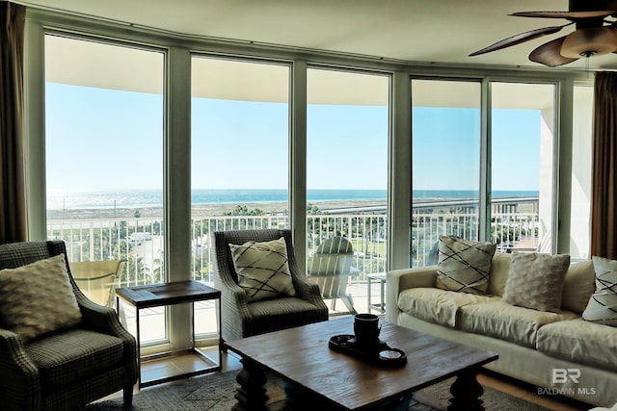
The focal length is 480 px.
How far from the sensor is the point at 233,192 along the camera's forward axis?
4.42 m

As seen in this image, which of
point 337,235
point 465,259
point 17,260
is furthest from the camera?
point 337,235

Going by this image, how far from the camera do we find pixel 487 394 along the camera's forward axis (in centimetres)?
307

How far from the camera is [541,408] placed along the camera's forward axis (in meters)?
2.86

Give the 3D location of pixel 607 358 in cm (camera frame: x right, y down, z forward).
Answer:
(167, 86, 268)

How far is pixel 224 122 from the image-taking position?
4.34 m

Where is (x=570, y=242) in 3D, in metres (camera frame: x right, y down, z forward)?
(2.97, 0.42, 5.45)

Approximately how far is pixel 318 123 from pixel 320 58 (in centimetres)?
62

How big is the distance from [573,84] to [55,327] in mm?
5519

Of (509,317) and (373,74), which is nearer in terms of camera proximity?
(509,317)

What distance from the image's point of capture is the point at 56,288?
2898mm

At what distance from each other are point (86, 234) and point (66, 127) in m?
0.83

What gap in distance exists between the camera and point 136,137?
3947 millimetres

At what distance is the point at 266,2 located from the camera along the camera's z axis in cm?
328

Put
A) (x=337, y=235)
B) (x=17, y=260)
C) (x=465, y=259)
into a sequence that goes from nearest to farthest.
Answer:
(x=17, y=260) < (x=465, y=259) < (x=337, y=235)

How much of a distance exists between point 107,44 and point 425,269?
10.7 ft

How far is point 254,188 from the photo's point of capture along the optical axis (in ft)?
14.7

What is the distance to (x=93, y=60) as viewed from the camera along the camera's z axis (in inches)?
148

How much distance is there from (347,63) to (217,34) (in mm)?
1359

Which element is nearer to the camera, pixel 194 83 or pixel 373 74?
pixel 194 83

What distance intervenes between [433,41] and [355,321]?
278cm

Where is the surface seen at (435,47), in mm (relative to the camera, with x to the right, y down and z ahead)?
(1164, -1452, 4410)
